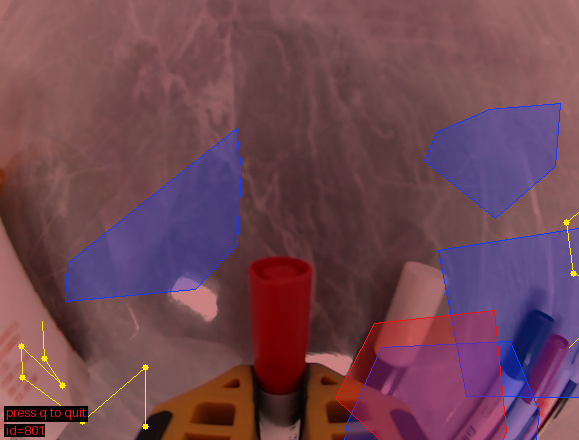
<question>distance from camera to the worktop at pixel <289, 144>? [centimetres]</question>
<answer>Roughly 8.7 centimetres.</answer>
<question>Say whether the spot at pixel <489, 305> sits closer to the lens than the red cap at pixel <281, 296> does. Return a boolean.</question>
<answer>False</answer>
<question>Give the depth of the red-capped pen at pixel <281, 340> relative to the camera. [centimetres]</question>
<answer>Roughly 7.3 centimetres.</answer>
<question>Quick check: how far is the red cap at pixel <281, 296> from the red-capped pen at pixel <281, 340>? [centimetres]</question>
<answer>Roughly 1.3 centimetres.</answer>
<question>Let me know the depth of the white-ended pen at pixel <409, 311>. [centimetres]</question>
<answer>Roughly 8.7 centimetres.</answer>
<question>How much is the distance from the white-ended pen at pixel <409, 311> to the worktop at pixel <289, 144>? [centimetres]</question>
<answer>Roughly 6.3 centimetres.</answer>
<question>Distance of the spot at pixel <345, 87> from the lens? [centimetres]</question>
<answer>Roughly 8.3 centimetres.</answer>
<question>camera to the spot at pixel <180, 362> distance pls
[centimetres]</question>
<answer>Roughly 10.4 centimetres.</answer>
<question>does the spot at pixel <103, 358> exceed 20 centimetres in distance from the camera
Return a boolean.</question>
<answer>False</answer>
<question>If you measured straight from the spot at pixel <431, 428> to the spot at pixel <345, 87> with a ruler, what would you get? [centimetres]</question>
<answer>Roughly 15.5 centimetres.</answer>
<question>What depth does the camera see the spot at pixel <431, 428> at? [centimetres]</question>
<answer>Roughly 11.2 centimetres.</answer>
